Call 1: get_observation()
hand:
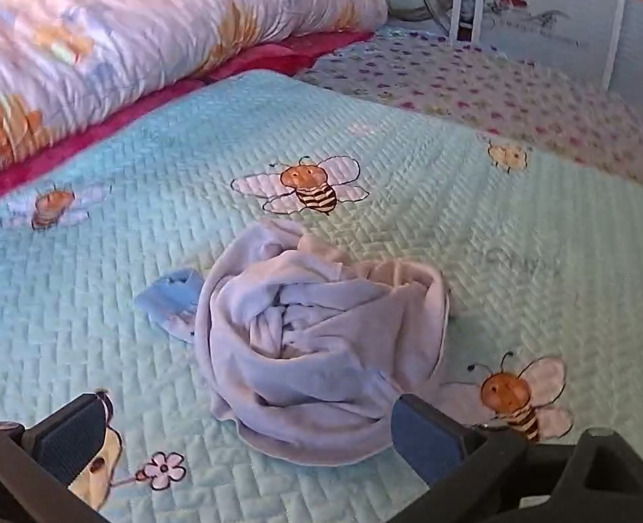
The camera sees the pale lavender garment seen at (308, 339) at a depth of 31.9 centimetres.
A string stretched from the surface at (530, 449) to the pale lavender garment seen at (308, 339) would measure 23.5 centimetres.
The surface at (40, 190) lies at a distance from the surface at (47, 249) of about 12.8 centimetres.
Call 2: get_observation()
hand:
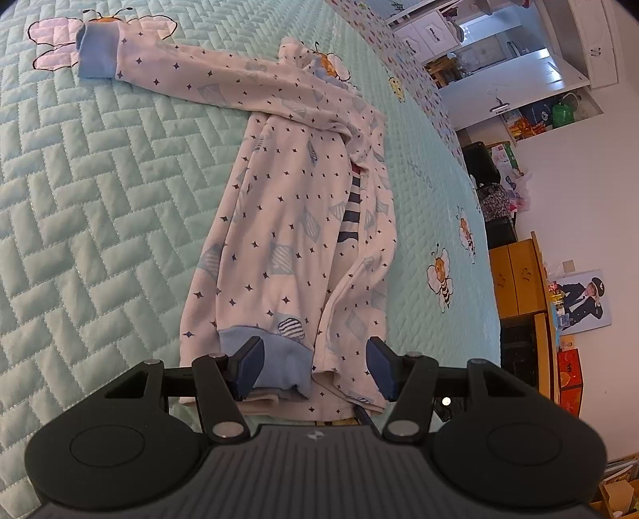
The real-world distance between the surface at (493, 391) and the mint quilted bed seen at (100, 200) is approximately 20.8 centimetres.
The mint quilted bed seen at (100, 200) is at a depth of 13.9 centimetres.
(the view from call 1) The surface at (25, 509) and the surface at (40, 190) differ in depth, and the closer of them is the surface at (25, 509).
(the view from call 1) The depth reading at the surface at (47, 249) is 48.0 centimetres.
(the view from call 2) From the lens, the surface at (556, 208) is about 167.1 centimetres away.
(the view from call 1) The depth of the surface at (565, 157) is 86.9 centimetres.
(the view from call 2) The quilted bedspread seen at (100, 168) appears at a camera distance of 14.1 centimetres.
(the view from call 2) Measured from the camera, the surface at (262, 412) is 17.9 centimetres away.
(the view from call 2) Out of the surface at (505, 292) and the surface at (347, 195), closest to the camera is the surface at (347, 195).
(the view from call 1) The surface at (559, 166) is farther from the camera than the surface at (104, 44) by 19.5 centimetres.
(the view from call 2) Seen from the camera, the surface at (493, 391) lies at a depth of 7.3 centimetres.
